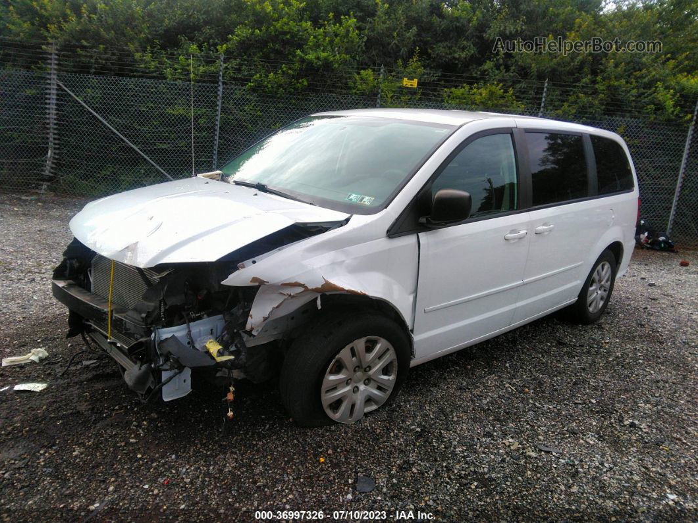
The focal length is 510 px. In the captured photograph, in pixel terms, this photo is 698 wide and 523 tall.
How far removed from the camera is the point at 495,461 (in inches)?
111

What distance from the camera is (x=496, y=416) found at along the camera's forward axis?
325 centimetres

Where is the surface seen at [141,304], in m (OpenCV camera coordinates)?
(-1.06, 0.22, 2.61)

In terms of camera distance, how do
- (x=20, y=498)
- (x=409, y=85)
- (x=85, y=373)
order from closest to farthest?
(x=20, y=498), (x=85, y=373), (x=409, y=85)

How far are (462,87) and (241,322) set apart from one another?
8.99 m

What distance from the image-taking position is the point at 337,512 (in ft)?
7.80

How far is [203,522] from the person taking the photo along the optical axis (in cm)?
225

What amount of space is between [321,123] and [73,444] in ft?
8.92

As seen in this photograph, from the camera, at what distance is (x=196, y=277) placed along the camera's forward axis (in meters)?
2.68

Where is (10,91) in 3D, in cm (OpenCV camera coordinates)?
(-582, -294, 880)

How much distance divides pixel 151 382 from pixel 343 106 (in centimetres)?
767

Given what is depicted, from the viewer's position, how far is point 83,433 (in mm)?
2770

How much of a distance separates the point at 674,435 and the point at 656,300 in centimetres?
332

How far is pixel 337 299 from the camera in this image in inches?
111

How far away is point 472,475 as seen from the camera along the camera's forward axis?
2.68m

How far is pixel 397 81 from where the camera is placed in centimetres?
946

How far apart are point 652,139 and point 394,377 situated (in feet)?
29.2

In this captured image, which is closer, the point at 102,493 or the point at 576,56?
the point at 102,493

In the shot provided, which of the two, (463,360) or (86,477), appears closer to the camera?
(86,477)

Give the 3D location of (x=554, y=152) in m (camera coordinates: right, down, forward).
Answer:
(1.63, -0.87, 4.05)

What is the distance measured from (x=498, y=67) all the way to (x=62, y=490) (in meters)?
12.1

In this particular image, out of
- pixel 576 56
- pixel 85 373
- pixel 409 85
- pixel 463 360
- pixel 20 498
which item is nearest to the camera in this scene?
pixel 20 498

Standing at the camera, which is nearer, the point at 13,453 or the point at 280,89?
the point at 13,453
